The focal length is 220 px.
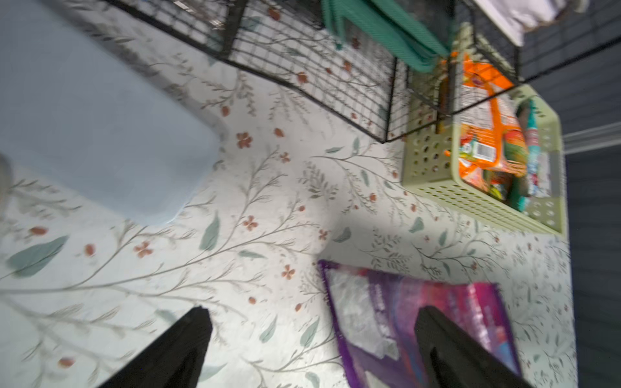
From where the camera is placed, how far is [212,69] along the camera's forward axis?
215 mm

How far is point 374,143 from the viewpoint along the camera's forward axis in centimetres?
30.0

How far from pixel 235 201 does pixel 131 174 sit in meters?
0.082

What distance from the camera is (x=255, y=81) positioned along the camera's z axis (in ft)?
0.768

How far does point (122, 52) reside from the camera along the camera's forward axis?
0.185 m

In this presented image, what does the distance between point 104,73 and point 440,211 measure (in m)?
0.419

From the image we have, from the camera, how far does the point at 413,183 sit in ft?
0.961

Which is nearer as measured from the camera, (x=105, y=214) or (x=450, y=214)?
(x=105, y=214)

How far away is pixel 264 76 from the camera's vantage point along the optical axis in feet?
0.776

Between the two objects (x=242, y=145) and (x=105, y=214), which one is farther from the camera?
(x=242, y=145)

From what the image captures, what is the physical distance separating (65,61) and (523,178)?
0.504 metres

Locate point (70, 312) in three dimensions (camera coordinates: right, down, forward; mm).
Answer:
(-172, 80, 155)

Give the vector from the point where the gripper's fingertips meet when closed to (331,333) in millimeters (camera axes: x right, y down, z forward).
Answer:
(24, 95, 145)

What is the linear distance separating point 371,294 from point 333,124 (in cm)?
18.5

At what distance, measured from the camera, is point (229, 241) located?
206 mm

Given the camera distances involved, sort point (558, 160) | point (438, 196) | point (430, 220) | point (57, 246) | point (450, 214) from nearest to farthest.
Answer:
point (57, 246), point (438, 196), point (430, 220), point (450, 214), point (558, 160)

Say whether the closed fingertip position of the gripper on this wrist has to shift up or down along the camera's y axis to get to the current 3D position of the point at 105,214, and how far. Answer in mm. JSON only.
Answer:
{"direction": "up", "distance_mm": 35}

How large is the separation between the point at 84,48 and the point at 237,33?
0.422ft

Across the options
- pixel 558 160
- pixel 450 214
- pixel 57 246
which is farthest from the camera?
pixel 558 160

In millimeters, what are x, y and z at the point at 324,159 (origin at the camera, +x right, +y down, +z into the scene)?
(18, -38, 261)

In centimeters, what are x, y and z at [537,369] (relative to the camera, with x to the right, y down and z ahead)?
(44.0, 31.8, 41.9)

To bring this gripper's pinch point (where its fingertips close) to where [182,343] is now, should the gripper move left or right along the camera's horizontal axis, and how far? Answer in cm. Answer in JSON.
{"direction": "left", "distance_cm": 4.5}

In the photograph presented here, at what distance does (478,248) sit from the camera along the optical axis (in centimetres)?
38.2

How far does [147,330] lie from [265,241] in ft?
0.368

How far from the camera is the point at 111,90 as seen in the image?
0.156m

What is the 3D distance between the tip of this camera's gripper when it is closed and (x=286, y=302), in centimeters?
14.0
